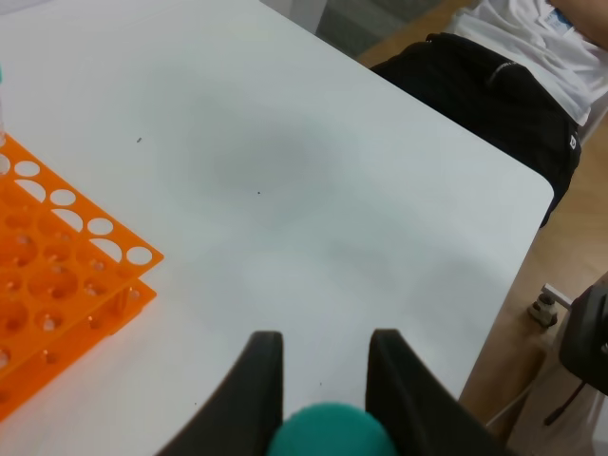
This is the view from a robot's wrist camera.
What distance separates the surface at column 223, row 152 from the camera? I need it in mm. 553 mm
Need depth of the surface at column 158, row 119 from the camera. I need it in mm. 557 mm
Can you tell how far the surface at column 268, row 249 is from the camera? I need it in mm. 485 mm
